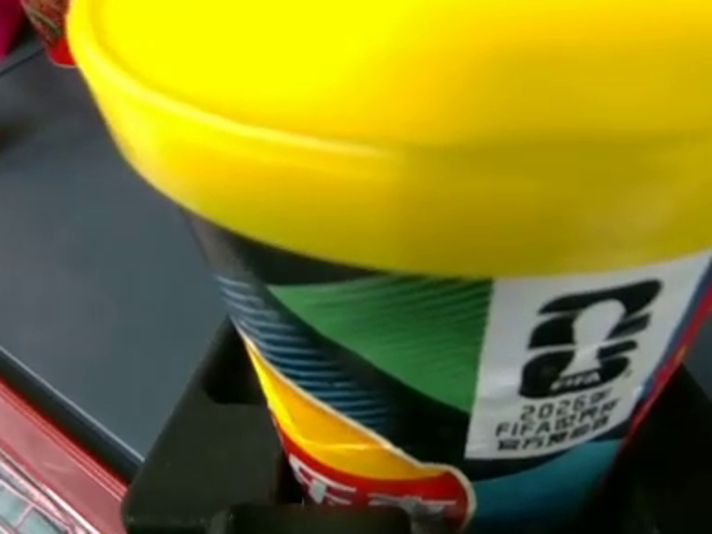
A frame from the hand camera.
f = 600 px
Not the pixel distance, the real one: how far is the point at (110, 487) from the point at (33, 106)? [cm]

27.3 centimetres

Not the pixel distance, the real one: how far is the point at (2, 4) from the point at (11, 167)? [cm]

15.7 centimetres

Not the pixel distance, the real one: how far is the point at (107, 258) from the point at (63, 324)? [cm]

4.1 centimetres

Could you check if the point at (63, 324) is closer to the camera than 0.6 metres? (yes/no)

yes

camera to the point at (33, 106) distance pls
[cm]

39.6 centimetres

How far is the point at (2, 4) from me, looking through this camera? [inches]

17.0 inches

